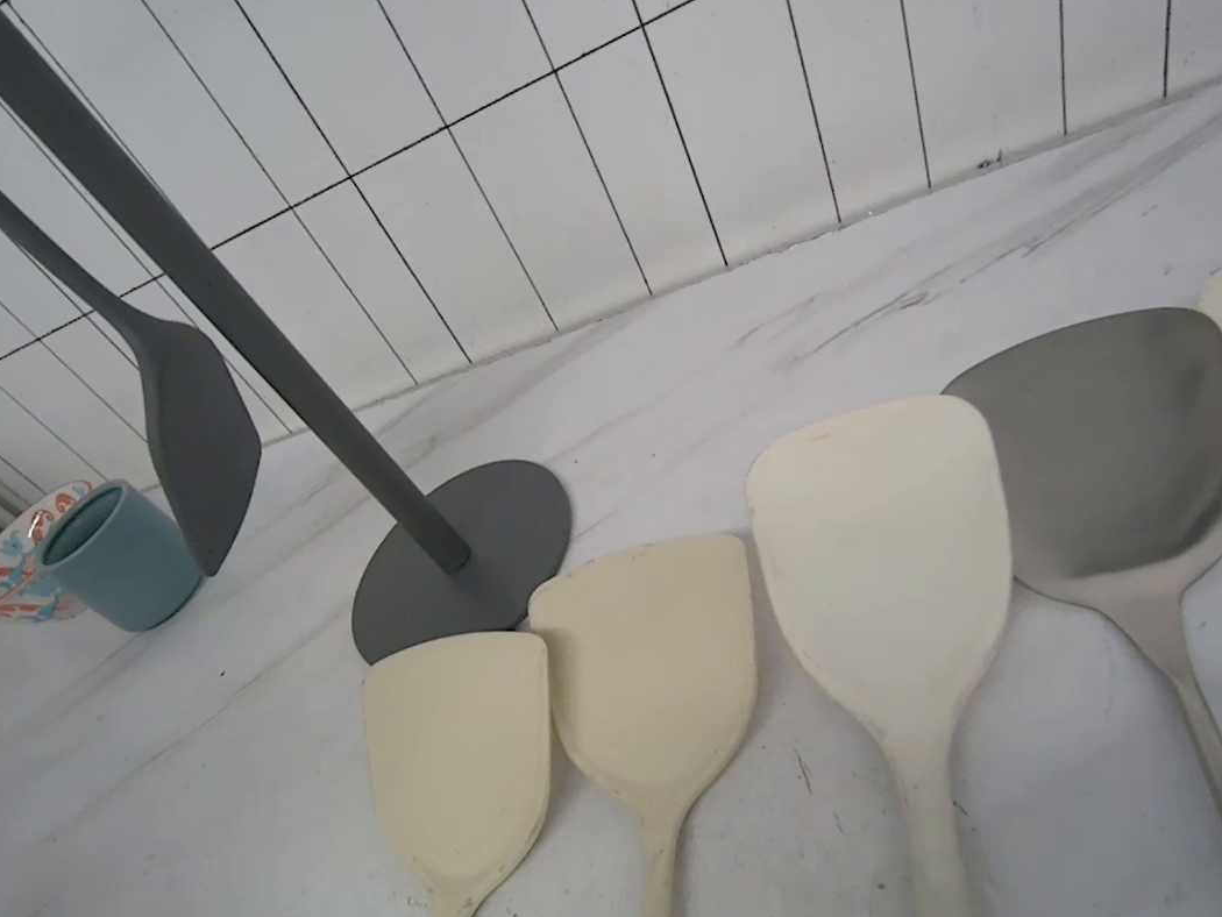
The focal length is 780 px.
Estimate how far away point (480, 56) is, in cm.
46.0
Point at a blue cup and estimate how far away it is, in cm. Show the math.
Position in the image: (116, 559)
Edge pixels: (65, 514), (183, 602)
Apparent size = sqrt((183 - 65)^2 + (602 - 514)^2) = 147 px
Actual size: about 10.0 cm
Depth = focal length * actual size / apparent size = 780 * 10.0 / 147 = 53.1 cm
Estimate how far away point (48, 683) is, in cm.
56.4
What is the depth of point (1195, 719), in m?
0.23
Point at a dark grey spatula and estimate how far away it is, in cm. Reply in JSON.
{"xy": [211, 413], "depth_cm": 35.4}
